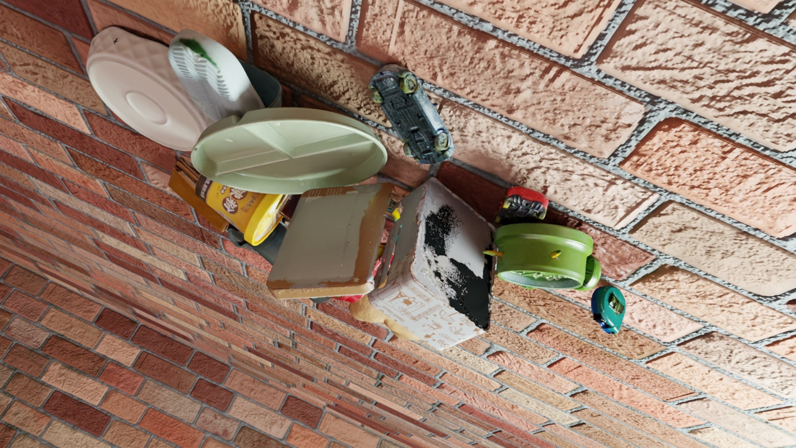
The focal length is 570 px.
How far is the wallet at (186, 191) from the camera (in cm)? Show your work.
Edge pixels: (173, 170), (228, 225)
True size ≈ 13.9 cm
Apparent size = √((228 − 173)² + (225 − 170)²) = 78 px
Distance from the camera = focal length × true size / apparent size = 570 × 13.9 / 78 = 101.6 cm
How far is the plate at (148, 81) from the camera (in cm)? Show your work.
Edge pixels: (92, 40), (208, 125)
True size ≈ 20.0 cm
Apparent size = √((208 − 92)² + (125 − 40)²) = 144 px
Distance from the camera = focal length × true size / apparent size = 570 × 20.0 / 144 = 79.2 cm
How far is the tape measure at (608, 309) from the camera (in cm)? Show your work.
Edge pixels: (608, 285), (608, 333)
True size ≈ 6.3 cm
Apparent size = 333 − 285 = 48 px
Distance from the camera = focal length × true size / apparent size = 570 × 6.3 / 48 = 74.8 cm
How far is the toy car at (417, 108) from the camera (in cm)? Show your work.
Edge pixels: (382, 67), (440, 163)
True size ≈ 11.9 cm
Apparent size = √((440 − 382)² + (163 − 67)²) = 112 px
Distance from the camera = focal length × true size / apparent size = 570 × 11.9 / 112 = 60.6 cm
